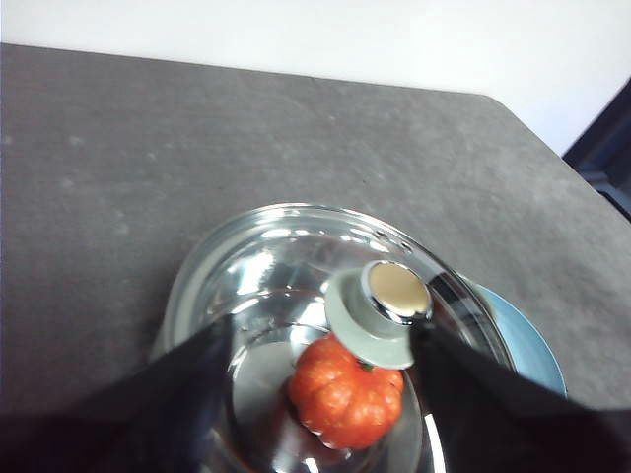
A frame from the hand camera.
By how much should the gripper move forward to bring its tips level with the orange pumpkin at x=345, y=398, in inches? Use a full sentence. The fingertips would draw level with the orange pumpkin at x=345, y=398 after a forward move of 5.0 inches.
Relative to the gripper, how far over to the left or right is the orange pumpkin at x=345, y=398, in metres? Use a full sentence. The left/right gap between the gripper fingers and the orange pumpkin at x=345, y=398 measures 0.015 metres right.
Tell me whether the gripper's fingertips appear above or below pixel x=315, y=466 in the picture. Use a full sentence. In the picture, the gripper's fingertips are above pixel x=315, y=466.
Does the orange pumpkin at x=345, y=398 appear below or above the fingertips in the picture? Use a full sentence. The orange pumpkin at x=345, y=398 appears below the fingertips in the picture.
